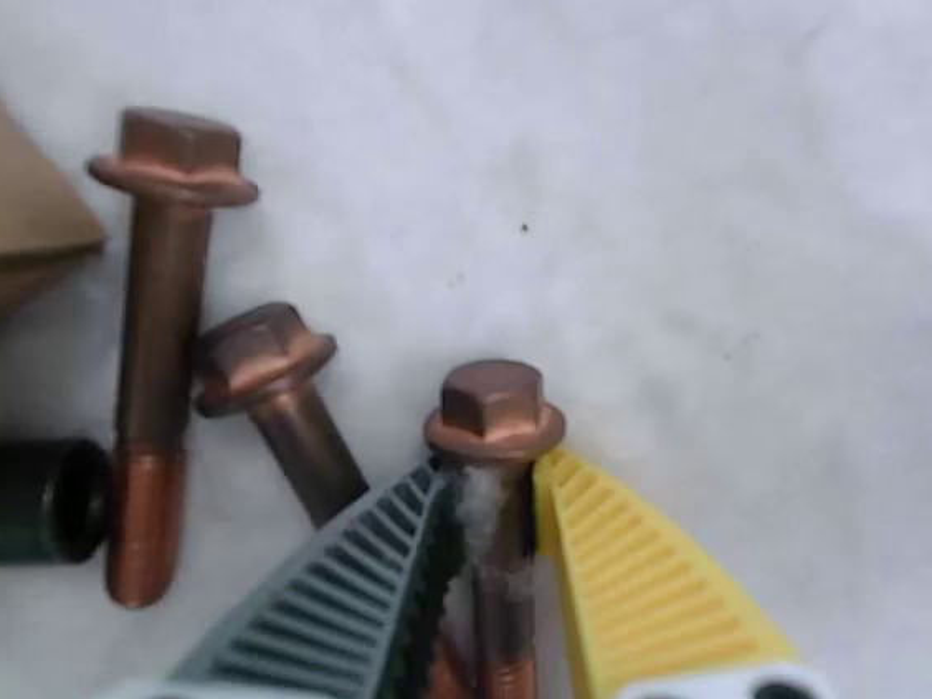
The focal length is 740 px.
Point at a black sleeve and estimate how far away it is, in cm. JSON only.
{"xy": [42, 499], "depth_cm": 10.9}
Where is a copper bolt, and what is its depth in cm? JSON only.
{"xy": [491, 410], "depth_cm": 10.6}
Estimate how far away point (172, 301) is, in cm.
11.1
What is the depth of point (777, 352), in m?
0.127
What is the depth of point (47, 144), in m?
0.114
